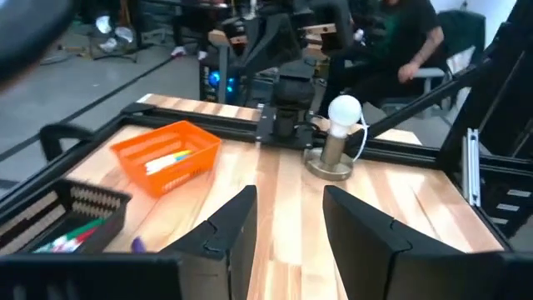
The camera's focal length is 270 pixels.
Hey, is the purple-capped marker within 50 centimeters of your fingertips right now? Return a boolean.
true

tcp to the black basket near (69, 203) along the approach axis, how far
[centimetres]
about 22.6 centimeters

Say whether the arm needs to shift left or right to align with the black basket near (69, 203).
left

Robot, how far up or down in your own frame do you need to shift to line up with the black basket near (69, 203) in centimetres?
13.8 centimeters down

